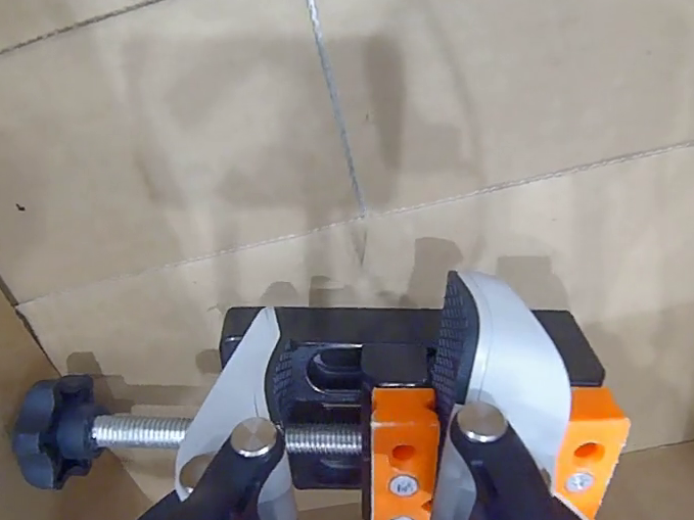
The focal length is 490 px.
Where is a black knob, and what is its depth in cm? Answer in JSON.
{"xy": [53, 448], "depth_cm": 14.5}
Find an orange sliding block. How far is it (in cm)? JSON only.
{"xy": [403, 422], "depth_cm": 10.3}
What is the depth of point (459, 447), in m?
0.087
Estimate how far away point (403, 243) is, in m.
0.148
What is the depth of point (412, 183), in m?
0.138
